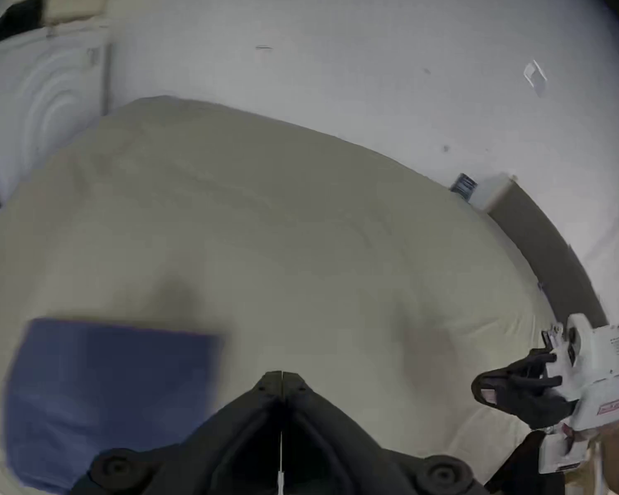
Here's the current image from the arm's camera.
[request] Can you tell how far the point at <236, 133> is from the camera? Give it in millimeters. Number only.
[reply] 578
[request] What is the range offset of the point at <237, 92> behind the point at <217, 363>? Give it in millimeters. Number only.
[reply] 575
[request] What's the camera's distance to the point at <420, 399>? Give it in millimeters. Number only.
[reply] 248
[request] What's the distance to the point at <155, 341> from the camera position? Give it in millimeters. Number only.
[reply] 177
